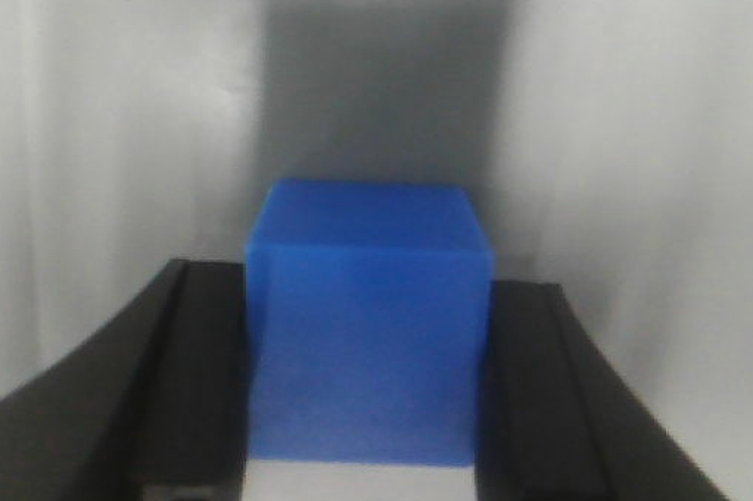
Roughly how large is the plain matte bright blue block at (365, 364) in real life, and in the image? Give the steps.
Actual size ≈ 4.8 cm
Edges: (362, 462), (372, 183)
Size in pixels = √((372 - 362)² + (462 - 183)²) = 279 px
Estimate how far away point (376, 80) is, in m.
0.131
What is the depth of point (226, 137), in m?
0.133
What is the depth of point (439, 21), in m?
0.128
